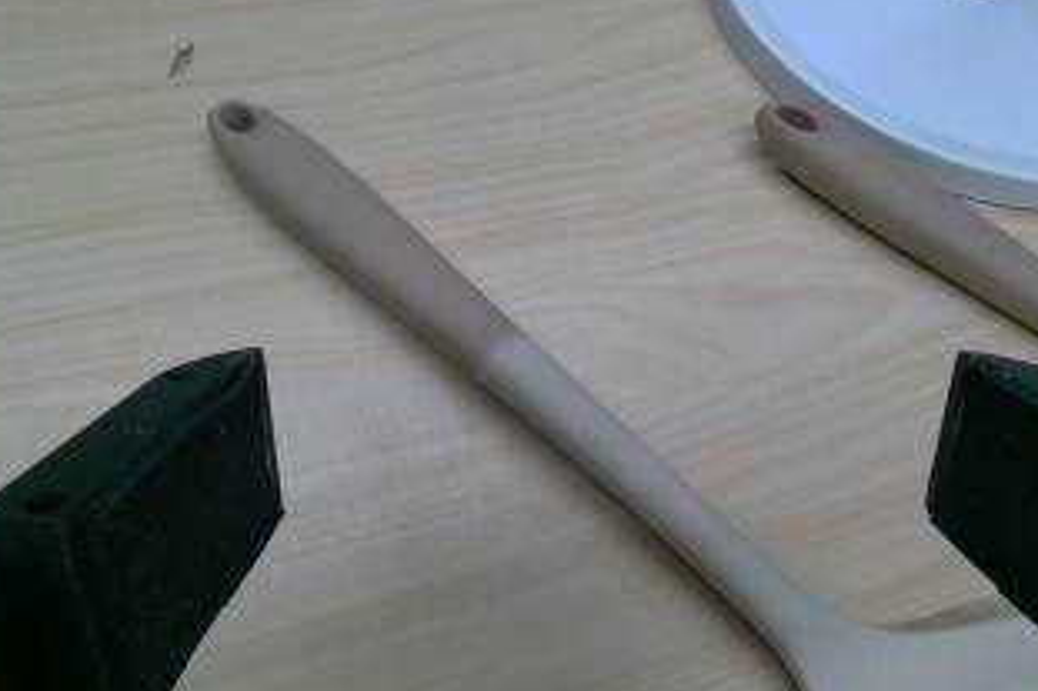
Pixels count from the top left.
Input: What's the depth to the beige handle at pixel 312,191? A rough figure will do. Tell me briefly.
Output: 8 inches or so.
